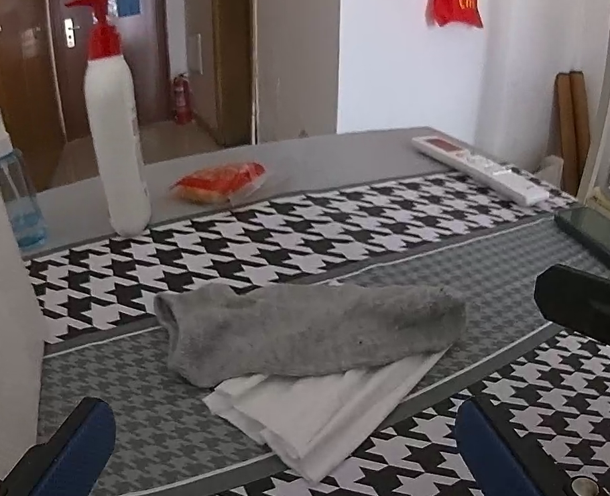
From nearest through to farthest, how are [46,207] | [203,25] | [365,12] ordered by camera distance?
[46,207] → [365,12] → [203,25]

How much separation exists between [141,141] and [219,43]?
110.6 cm

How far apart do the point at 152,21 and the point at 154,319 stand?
371.0 centimetres

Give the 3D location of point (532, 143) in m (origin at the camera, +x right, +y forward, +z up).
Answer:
(1.223, 1.933, 0.577)

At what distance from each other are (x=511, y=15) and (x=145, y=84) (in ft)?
9.924

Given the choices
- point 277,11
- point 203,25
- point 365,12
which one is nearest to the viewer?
point 365,12

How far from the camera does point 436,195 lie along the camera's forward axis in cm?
40.2

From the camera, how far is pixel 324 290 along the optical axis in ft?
0.832

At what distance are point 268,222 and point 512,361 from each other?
218 mm

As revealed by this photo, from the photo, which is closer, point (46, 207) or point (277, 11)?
point (46, 207)

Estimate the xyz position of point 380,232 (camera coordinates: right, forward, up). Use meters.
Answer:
(0.062, 0.335, 0.013)

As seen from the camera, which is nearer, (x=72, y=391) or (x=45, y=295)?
(x=72, y=391)

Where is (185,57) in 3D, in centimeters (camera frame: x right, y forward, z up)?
(-106.1, 337.2, 175.1)

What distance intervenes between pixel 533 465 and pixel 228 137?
9.536 ft

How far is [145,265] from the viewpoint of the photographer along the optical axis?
0.948 feet

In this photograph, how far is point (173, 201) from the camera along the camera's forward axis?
376 mm

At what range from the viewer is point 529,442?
0.260 feet

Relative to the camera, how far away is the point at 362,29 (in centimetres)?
125.8

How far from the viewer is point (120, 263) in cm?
29.0

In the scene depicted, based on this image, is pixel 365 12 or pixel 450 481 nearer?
pixel 450 481

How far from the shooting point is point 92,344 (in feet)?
0.713

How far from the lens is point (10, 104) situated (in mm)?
1545

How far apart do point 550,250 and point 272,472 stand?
0.300 m
